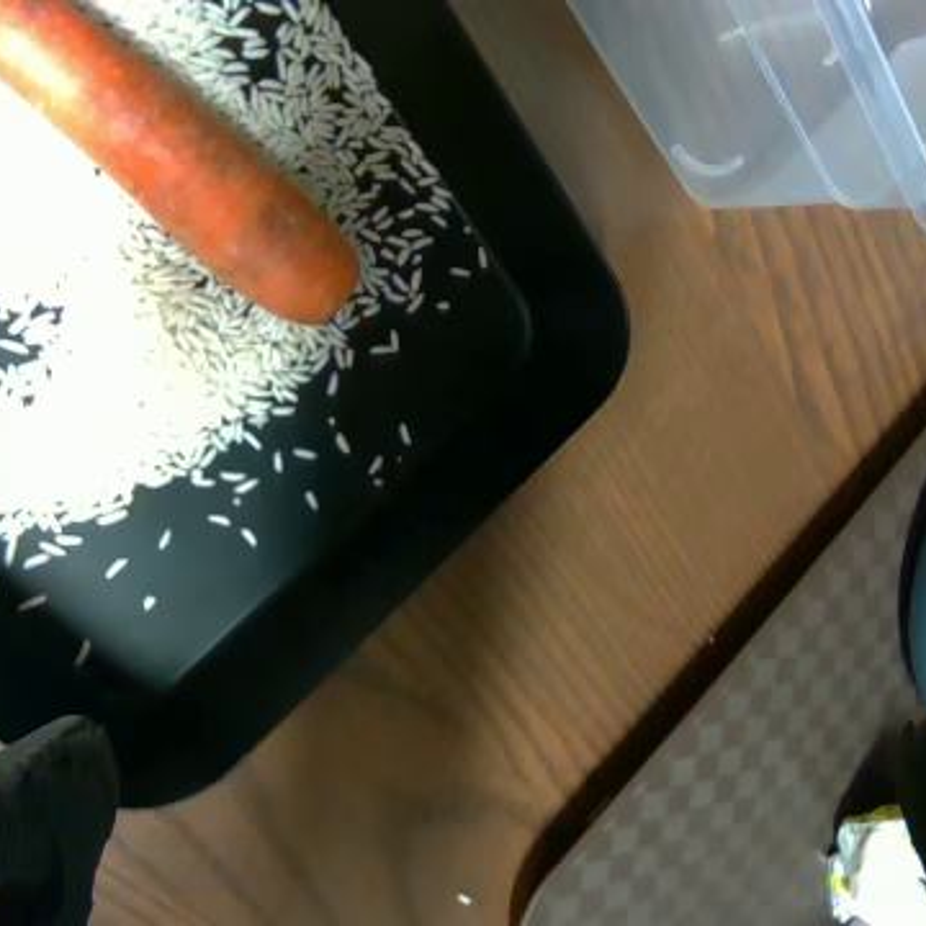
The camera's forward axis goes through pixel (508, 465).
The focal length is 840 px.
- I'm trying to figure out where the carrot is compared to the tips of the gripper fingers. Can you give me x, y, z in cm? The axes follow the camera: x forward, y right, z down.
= [9.5, -6.3, -9.3]
